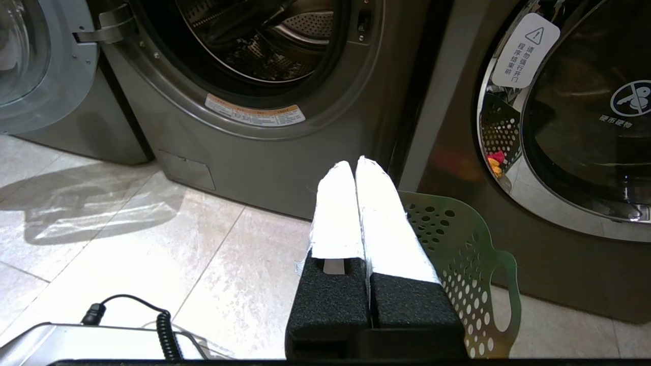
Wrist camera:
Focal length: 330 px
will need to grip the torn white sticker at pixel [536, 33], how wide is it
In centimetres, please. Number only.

5.3

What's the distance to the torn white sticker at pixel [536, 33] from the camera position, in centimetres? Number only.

42.0

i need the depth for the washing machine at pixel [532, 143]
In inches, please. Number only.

20.8

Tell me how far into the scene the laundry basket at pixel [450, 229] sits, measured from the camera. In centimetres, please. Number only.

68.0

